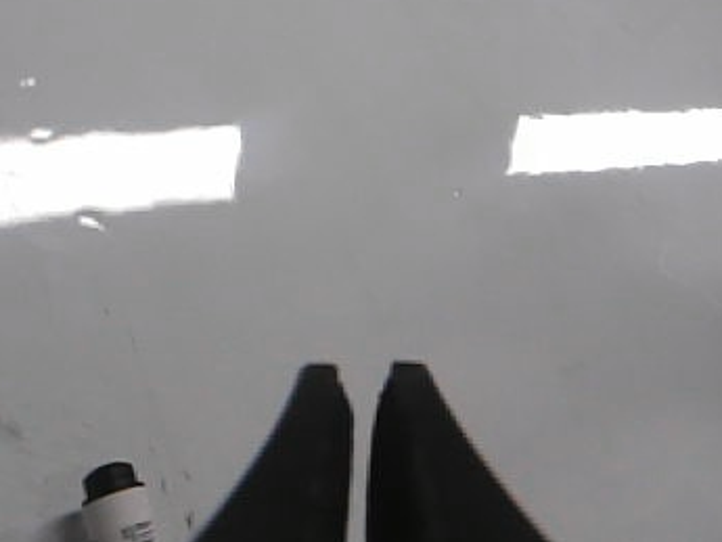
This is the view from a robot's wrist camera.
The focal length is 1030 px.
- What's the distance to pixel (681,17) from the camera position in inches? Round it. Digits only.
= 20
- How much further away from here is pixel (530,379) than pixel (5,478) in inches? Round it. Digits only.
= 4
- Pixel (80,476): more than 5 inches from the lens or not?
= Yes.
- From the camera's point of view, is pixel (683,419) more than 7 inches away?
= Yes.
